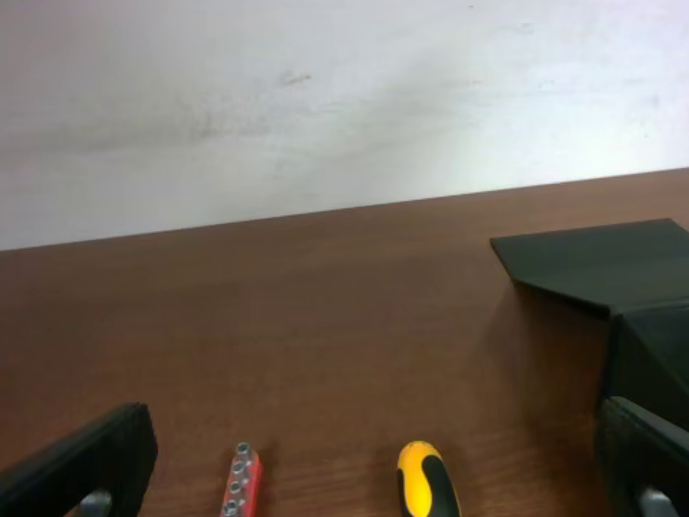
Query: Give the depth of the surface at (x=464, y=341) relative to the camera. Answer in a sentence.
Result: Measured from the camera, the surface at (x=464, y=341) is 374 millimetres away.
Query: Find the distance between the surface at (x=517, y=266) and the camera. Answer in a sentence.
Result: From the viewpoint of this photo, the surface at (x=517, y=266) is 458 millimetres away.
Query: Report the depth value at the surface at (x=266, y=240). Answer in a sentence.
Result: In camera coordinates, the surface at (x=266, y=240) has a depth of 588 millimetres.
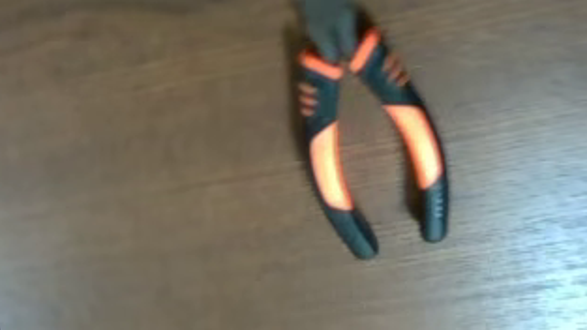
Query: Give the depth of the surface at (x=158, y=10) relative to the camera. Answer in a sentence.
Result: Measured from the camera, the surface at (x=158, y=10) is 241 millimetres away.
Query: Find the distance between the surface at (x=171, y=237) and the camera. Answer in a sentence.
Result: From the viewpoint of this photo, the surface at (x=171, y=237) is 277 millimetres away.
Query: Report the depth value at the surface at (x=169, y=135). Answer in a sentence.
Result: In camera coordinates, the surface at (x=169, y=135) has a depth of 260 millimetres.
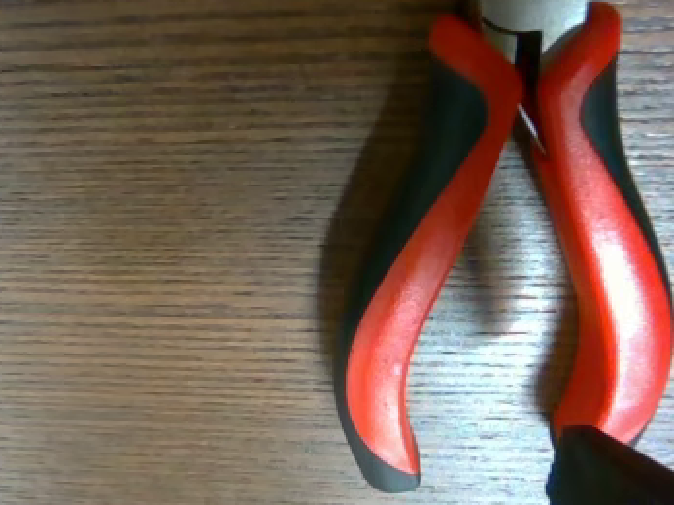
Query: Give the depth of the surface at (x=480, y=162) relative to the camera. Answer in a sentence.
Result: Measured from the camera, the surface at (x=480, y=162) is 82 millimetres away.
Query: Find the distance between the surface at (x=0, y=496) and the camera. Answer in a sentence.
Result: From the viewpoint of this photo, the surface at (x=0, y=496) is 135 millimetres away.
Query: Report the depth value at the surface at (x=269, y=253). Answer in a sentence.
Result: In camera coordinates, the surface at (x=269, y=253) has a depth of 103 millimetres.
